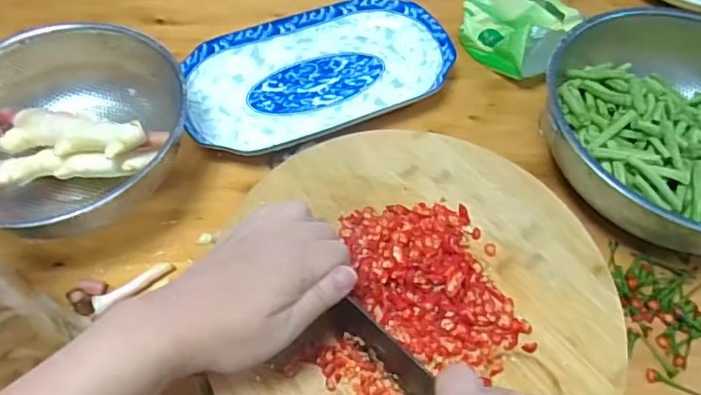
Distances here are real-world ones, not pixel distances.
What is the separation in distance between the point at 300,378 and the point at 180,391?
0.290 ft

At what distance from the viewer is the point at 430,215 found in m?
0.479

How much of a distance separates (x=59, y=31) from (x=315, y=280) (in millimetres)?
349

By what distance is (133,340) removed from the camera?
0.320m

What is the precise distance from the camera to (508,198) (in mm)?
503

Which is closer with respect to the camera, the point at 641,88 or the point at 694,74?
the point at 641,88

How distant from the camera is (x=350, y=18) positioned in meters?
0.616

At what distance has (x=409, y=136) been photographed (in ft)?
1.739

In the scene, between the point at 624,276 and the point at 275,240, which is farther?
the point at 624,276

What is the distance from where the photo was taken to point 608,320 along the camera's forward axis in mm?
448

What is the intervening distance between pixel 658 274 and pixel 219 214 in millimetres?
379

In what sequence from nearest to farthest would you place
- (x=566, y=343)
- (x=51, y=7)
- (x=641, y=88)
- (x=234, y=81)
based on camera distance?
(x=566, y=343) < (x=641, y=88) < (x=234, y=81) < (x=51, y=7)

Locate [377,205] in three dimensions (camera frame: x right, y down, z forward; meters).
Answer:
(0.023, 0.006, 0.498)

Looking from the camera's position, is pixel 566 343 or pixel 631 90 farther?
pixel 631 90

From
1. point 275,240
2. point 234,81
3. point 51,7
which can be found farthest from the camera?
point 51,7

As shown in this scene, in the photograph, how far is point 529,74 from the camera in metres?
0.569

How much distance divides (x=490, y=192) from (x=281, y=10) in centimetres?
34.3

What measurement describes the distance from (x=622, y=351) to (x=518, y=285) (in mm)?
86

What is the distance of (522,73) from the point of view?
57.0 centimetres

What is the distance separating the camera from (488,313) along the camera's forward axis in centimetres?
43.4

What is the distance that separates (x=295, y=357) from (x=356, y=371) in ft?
0.149

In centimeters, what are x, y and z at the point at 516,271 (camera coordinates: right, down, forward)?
(13.5, 5.9, 46.9)

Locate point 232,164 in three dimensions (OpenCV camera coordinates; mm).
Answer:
(-114, -33, 533)
